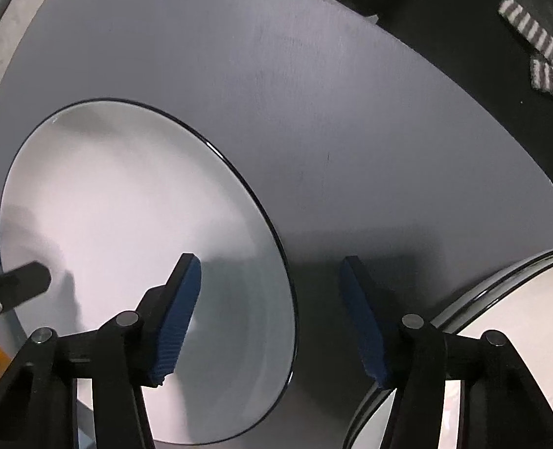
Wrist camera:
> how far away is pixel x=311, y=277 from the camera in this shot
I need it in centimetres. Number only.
12.9
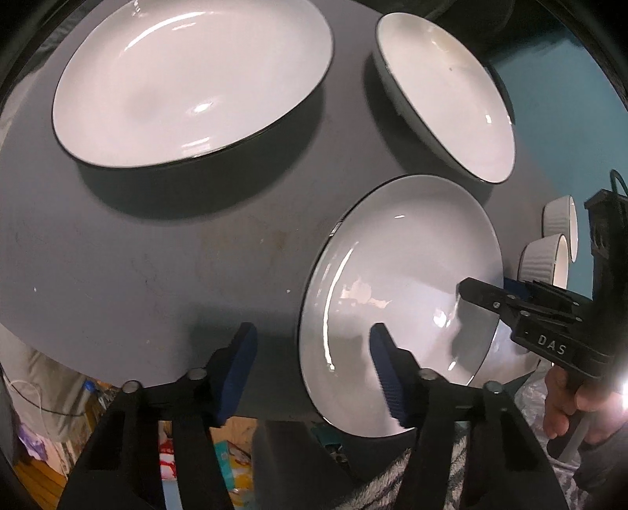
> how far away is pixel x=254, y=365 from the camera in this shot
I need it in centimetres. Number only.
12.5
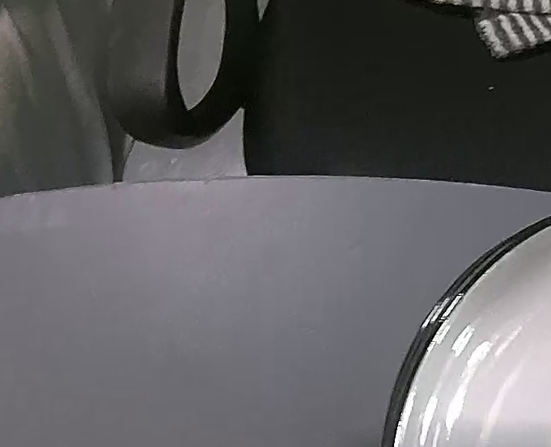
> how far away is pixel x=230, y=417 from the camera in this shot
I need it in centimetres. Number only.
16.2
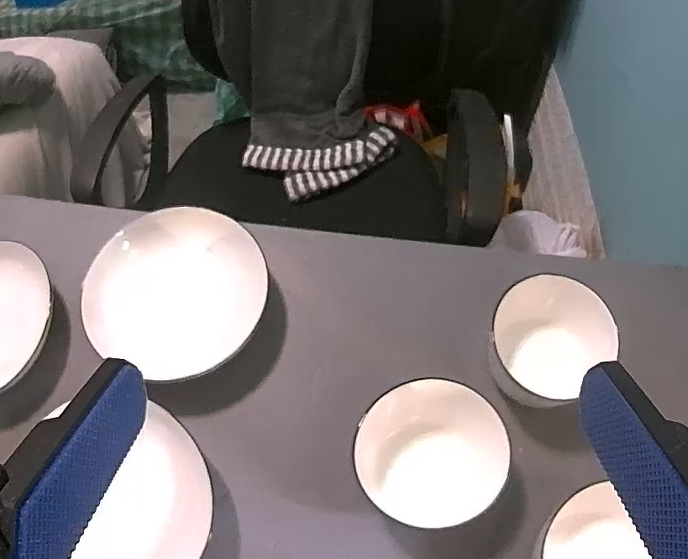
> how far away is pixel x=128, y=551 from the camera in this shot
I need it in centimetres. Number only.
30.7
